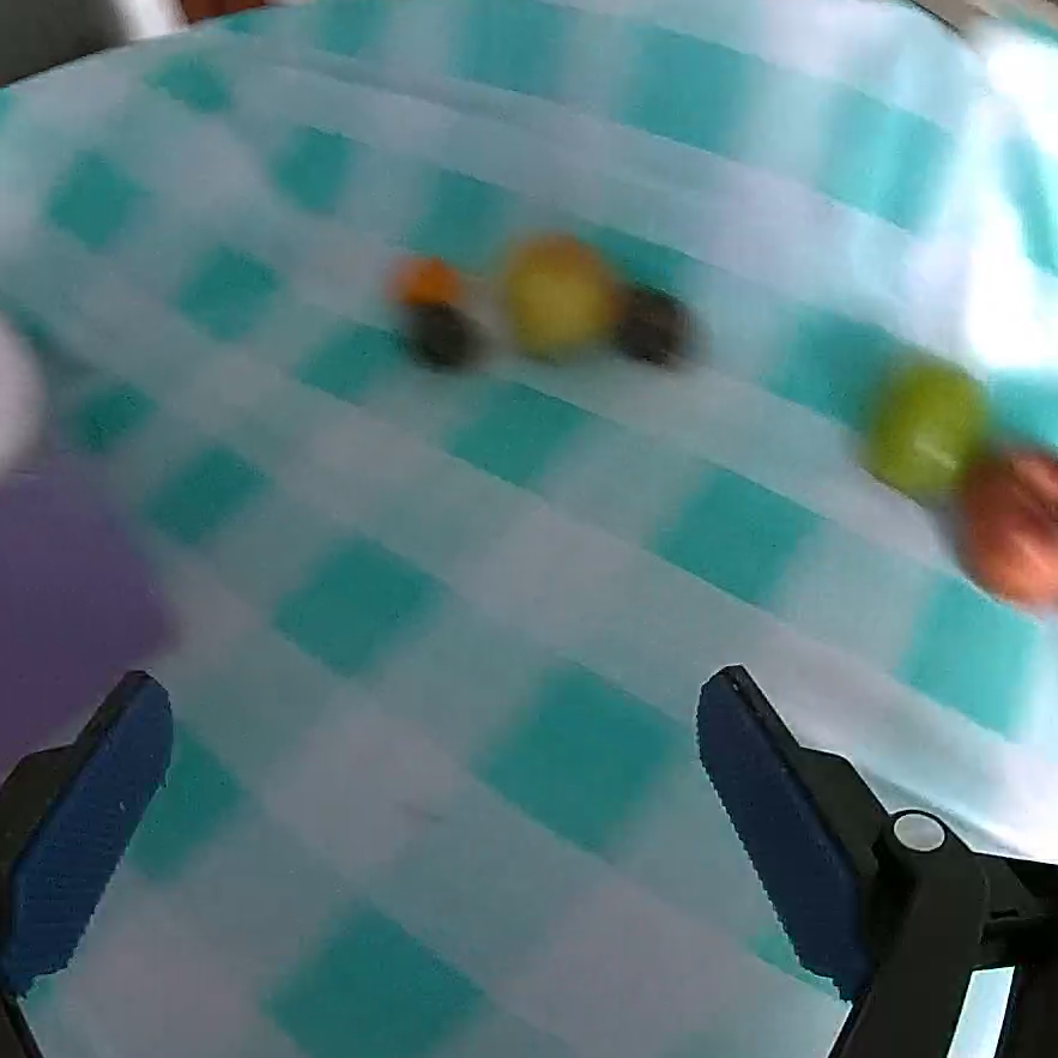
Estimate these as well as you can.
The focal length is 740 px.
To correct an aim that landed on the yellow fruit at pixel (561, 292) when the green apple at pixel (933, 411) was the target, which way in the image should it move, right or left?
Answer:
right
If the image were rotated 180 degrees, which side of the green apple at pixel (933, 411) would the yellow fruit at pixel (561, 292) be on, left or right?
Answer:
right
